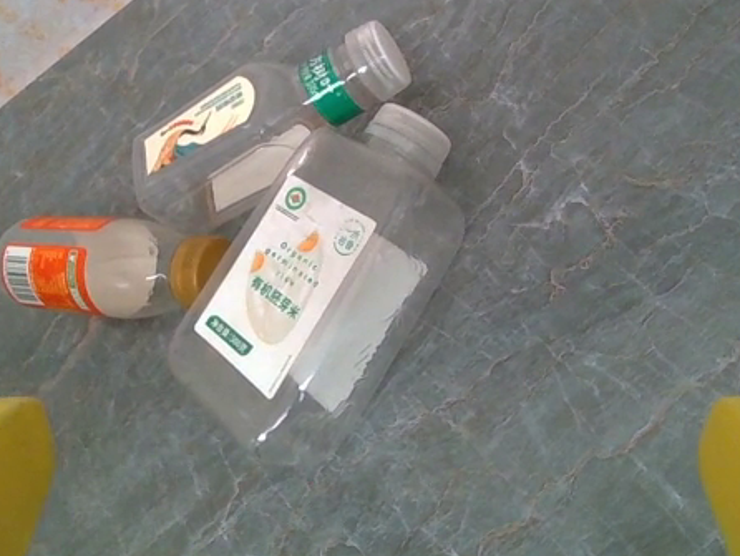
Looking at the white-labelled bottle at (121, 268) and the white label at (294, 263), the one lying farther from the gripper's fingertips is the white-labelled bottle.
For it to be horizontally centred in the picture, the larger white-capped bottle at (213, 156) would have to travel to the right.
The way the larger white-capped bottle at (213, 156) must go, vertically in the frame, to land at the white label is down.
